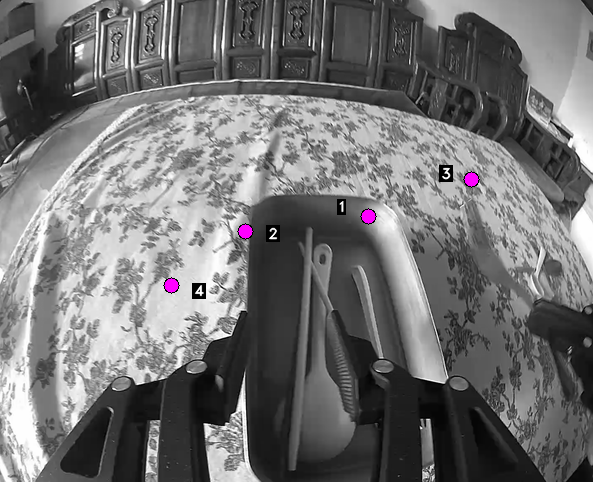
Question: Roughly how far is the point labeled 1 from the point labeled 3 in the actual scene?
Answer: 31.1 centimeters

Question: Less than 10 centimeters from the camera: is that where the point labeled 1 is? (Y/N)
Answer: N

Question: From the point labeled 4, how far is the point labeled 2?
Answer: 8.9 centimeters

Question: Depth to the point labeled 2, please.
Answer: 25.2 centimeters

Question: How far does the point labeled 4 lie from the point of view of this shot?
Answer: 20.6 centimeters

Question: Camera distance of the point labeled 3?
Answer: 37.9 centimeters

